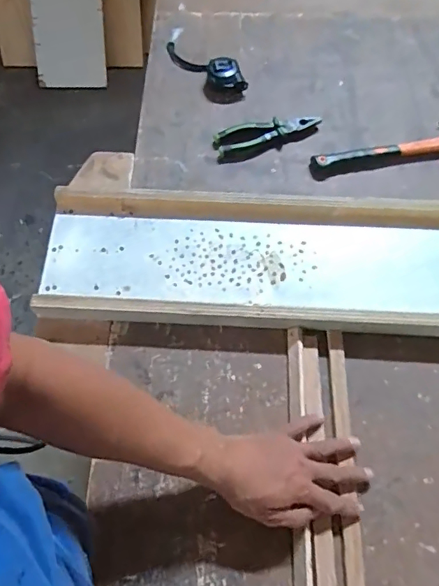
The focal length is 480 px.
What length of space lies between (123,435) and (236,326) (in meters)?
0.251

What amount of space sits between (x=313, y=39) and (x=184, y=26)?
239 millimetres

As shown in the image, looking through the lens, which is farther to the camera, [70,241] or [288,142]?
[288,142]

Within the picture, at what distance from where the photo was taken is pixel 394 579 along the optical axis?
1.843 feet

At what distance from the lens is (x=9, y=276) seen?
60.46 inches

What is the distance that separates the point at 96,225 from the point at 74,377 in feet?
1.065

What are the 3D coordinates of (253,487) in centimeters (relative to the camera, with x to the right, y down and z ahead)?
(3.3, 19.4, 51.3)

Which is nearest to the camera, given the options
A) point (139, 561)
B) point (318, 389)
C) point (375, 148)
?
point (139, 561)

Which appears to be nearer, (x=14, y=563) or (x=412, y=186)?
(x=14, y=563)

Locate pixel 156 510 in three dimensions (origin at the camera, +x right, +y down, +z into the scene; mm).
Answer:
(-72, 242, 567)

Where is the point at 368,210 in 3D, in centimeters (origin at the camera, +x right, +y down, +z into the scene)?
(21.0, -11.9, 68.0)

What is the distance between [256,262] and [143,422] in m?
0.302

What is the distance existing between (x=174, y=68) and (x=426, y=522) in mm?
768

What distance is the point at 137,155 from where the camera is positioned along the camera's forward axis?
2.457 feet

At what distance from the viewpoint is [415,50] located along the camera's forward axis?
81.7 centimetres

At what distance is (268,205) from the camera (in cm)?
68.4

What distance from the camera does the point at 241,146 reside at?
0.750m

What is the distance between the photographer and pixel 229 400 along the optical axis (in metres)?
0.620

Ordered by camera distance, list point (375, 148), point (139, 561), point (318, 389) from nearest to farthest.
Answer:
1. point (139, 561)
2. point (318, 389)
3. point (375, 148)

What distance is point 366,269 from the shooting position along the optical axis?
0.665 m

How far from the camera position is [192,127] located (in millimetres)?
771

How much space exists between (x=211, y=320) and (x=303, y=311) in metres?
0.124

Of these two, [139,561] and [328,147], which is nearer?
[139,561]
